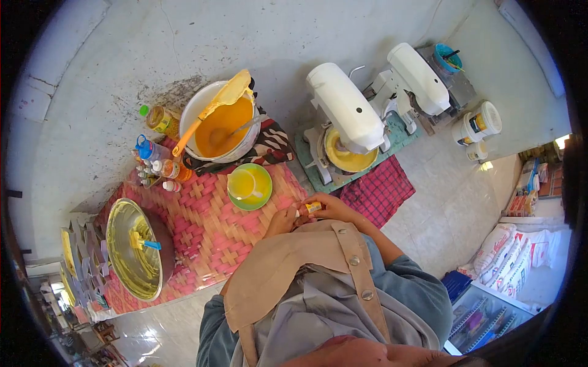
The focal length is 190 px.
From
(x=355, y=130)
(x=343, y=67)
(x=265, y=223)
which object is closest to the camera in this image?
(x=265, y=223)

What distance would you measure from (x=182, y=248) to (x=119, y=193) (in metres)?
0.518

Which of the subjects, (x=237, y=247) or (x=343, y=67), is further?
(x=343, y=67)

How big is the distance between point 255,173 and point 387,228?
1.102m

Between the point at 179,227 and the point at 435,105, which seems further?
the point at 435,105

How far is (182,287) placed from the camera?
1.865 feet

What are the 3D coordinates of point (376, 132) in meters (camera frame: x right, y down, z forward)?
(0.320, -0.183, 0.627)

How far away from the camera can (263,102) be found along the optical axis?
0.824 meters

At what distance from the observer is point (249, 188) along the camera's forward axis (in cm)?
49.7

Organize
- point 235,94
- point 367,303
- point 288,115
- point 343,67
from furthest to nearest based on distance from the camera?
1. point 288,115
2. point 343,67
3. point 235,94
4. point 367,303

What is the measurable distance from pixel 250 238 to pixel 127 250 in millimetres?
643

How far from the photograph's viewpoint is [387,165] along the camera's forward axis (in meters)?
1.248

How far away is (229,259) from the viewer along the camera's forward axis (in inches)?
22.22

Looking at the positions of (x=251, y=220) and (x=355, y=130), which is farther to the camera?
(x=355, y=130)

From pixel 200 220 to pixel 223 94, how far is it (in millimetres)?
418

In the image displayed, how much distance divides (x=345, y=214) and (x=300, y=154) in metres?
0.918

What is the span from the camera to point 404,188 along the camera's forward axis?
1239mm

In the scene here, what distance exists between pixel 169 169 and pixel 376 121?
731mm

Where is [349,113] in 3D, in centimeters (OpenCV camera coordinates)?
(21.4, -24.6, 62.2)

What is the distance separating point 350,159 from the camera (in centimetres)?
91.5

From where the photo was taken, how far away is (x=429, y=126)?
1181 mm

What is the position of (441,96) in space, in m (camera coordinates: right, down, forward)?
(0.725, -0.411, 0.607)

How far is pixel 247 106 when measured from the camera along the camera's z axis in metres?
0.594
